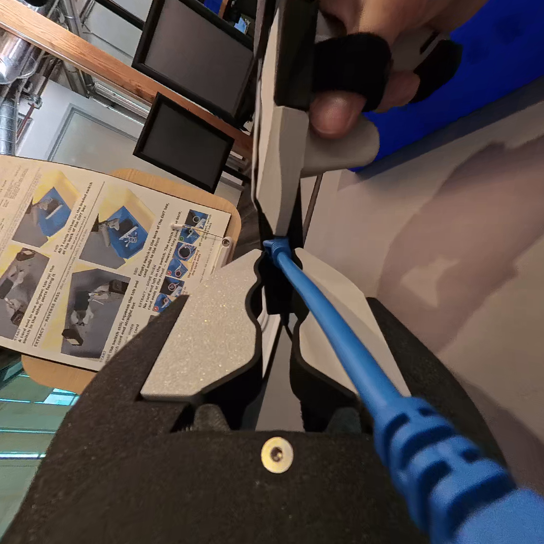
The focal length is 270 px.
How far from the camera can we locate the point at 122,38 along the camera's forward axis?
420.0 centimetres

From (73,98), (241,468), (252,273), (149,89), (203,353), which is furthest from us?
(73,98)

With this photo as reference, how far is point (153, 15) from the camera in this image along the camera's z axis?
73.6 cm

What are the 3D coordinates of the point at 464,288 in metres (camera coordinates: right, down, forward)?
(0.164, 0.015, 0.221)

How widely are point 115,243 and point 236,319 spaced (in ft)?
1.333

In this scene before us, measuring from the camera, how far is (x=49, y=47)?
2296mm

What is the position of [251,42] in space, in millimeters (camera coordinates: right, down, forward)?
(-62, -696, 804)

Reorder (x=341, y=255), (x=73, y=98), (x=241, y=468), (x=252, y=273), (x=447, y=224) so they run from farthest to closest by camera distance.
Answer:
(x=73, y=98)
(x=341, y=255)
(x=447, y=224)
(x=252, y=273)
(x=241, y=468)

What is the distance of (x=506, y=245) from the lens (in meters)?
0.204

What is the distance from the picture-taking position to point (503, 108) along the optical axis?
241 millimetres

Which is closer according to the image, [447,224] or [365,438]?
[365,438]

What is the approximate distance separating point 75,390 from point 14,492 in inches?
195.58

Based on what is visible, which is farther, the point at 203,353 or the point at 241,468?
the point at 203,353

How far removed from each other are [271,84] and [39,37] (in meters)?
3.425

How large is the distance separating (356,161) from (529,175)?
182 millimetres

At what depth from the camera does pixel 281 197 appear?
0.402 ft

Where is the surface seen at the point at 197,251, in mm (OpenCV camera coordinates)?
(-118, -31, 425)

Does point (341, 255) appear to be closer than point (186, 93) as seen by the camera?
Yes

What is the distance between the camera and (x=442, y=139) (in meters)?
0.291

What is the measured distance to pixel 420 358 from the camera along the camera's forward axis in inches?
2.86

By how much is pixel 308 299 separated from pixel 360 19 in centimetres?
12.8

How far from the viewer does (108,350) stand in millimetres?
395

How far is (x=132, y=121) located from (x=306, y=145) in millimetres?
4632
